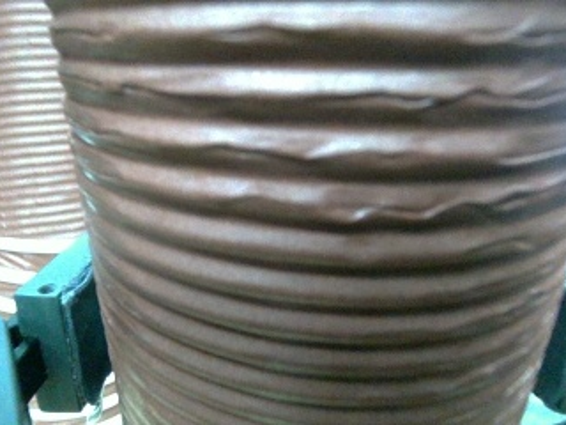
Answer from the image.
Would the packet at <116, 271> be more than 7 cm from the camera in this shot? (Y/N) no packet in this image
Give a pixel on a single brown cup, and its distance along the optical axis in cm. <336, 211>, 4 cm
